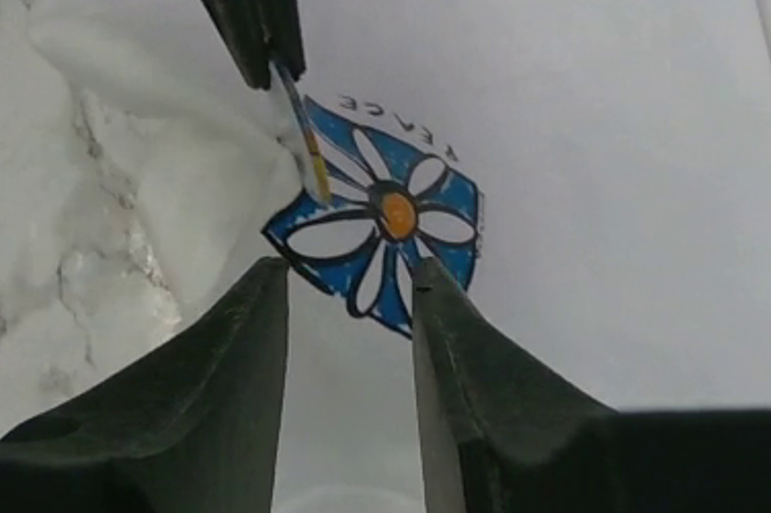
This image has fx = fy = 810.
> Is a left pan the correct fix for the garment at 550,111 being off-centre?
no
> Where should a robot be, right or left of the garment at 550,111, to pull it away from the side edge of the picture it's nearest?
left
